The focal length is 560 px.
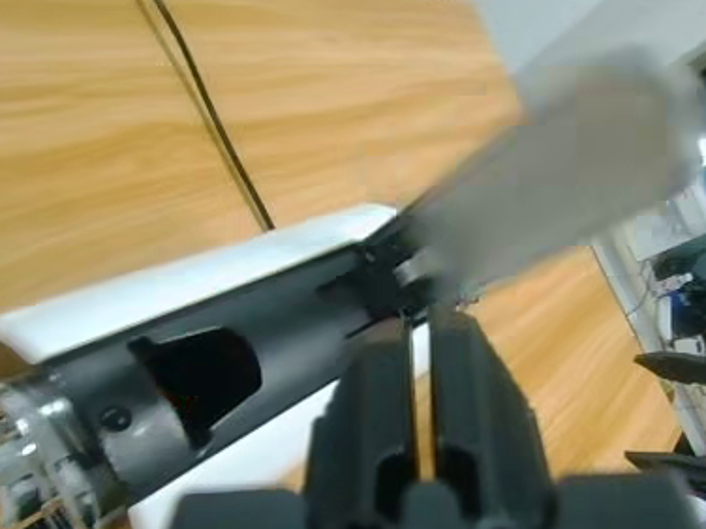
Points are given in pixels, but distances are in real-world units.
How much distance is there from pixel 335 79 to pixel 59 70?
0.290 meters

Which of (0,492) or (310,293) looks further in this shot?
(310,293)

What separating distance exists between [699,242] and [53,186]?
2688 mm

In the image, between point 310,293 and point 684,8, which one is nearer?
point 310,293

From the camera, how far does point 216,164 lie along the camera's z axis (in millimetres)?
518

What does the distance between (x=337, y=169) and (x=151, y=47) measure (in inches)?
7.53

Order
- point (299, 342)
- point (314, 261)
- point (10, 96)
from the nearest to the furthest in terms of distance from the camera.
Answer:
1. point (299, 342)
2. point (314, 261)
3. point (10, 96)

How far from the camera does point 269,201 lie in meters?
0.537

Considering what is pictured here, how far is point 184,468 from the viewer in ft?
0.577

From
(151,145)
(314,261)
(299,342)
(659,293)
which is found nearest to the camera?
(299,342)

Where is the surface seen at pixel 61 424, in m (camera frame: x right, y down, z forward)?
(-0.088, 0.049, 0.171)

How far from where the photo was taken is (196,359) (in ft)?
0.634

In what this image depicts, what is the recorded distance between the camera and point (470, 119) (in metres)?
0.828

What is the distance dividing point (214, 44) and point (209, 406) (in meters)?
0.463

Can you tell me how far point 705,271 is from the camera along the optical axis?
245.0 cm

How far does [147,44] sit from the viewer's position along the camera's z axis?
1.727 feet

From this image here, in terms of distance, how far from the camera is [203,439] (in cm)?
18.2

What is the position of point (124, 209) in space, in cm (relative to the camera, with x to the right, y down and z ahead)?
(-16.7, -3.8, 44.6)

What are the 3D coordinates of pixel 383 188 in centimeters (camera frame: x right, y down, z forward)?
(3.6, -8.3, 64.6)

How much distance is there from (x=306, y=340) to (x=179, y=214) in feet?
0.967

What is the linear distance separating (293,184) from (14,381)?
405mm

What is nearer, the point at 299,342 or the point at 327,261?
the point at 299,342

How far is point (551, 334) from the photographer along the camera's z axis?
0.751m
